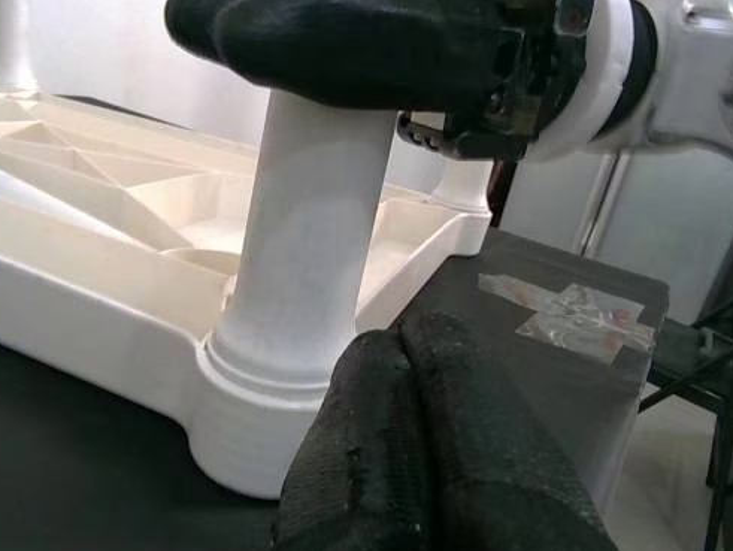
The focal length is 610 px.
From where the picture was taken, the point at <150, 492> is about 194 millimetres away.
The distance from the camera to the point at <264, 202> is 178 millimetres.
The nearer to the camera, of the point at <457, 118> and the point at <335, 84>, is the point at <335, 84>.
